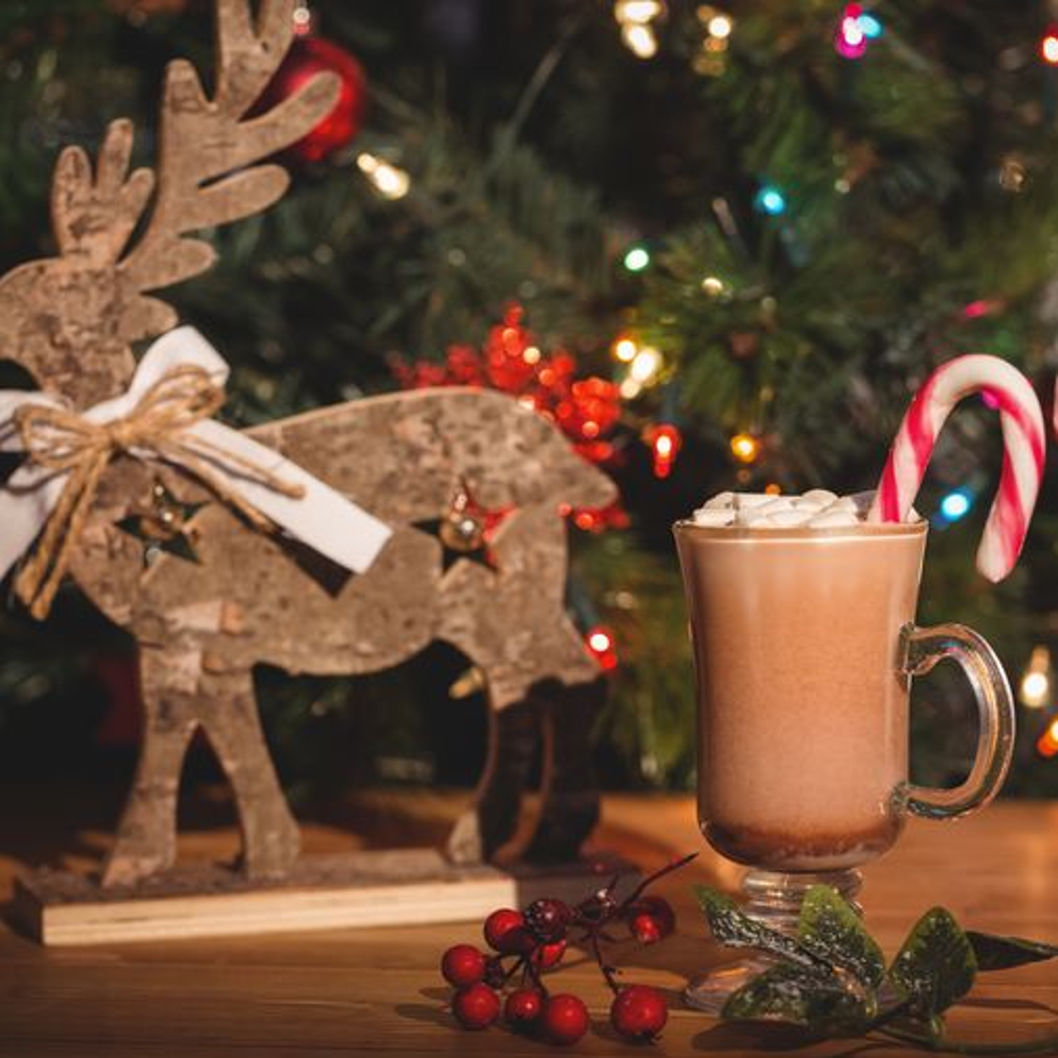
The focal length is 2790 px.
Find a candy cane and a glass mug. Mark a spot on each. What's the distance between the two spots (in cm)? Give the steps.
Candy cane: at (1015, 453), depth ≈ 81.8 cm
Glass mug: at (816, 706), depth ≈ 79.8 cm
Gap in the image plane ≈ 9.5 cm
Depth gap = 81.8 − 79.8 = 2.0 cm
Distance = √(gap in the image plane² + depth gap²) = √(9.5² + 2.0²) = 9.7 cm
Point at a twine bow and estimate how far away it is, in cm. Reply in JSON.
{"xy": [128, 437], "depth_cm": 86.6}
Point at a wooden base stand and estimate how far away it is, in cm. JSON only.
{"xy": [295, 894], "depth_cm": 88.0}
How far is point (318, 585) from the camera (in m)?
0.890
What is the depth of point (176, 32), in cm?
106.0
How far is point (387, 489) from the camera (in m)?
0.890
